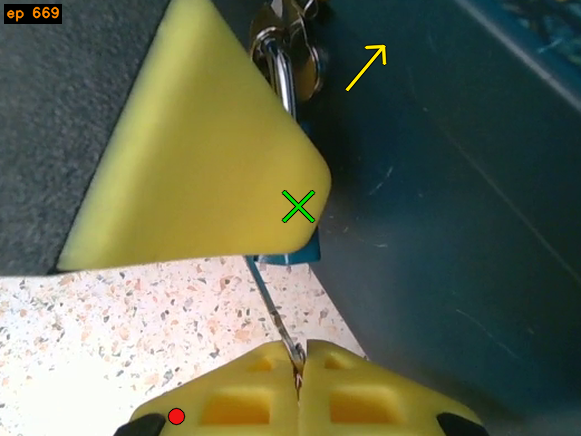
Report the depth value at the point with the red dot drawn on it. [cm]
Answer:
The depth of the point with the red dot drawn on it is 6.5 cm.
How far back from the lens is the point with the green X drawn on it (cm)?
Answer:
The estimated depth of the point with the green X drawn on it from the camera is 7.4 cm.
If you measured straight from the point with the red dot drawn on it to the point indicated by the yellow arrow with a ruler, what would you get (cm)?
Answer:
The point indicated by the yellow arrow lies at a distance from the point with the red dot drawn on it of about 6.2 cm.
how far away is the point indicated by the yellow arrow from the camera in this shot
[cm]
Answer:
The point indicated by the yellow arrow is at a depth of 6.4 cm.
